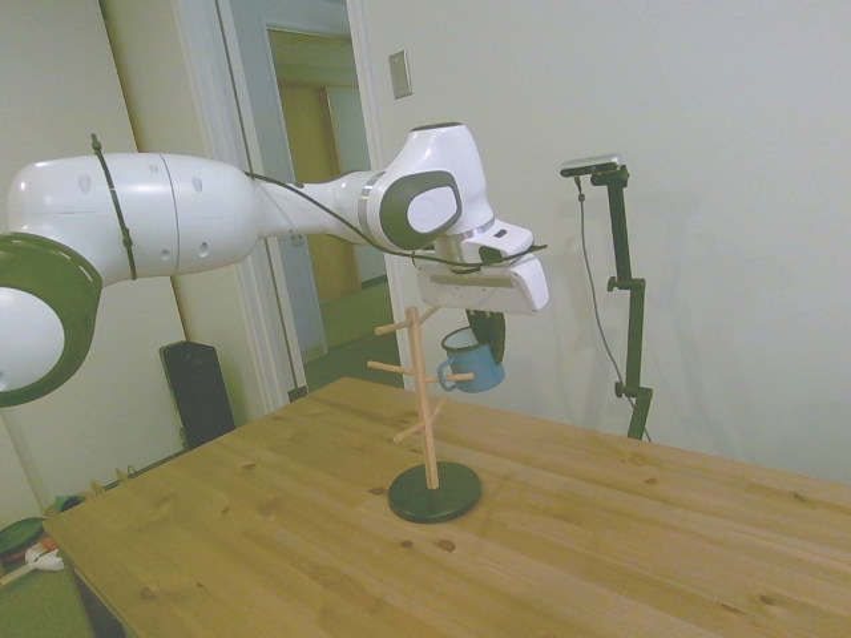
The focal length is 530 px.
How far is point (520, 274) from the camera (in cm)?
65.3
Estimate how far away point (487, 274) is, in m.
0.699
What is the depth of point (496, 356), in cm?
77.8
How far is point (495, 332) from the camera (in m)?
0.753
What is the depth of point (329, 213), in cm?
66.0
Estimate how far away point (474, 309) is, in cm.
75.4
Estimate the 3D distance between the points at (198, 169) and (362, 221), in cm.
20.6
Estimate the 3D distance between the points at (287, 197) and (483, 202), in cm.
23.9
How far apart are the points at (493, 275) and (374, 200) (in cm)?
19.5
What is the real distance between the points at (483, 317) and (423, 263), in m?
0.115
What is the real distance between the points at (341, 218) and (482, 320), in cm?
24.8
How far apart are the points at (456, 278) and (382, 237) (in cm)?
16.6
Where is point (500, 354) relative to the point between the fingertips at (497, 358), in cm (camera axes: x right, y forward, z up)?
0.2, -1.4, 0.7
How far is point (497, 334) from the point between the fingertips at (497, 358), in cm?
5.2
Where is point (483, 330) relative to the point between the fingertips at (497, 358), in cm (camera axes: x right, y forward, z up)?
-2.5, -2.8, 4.3
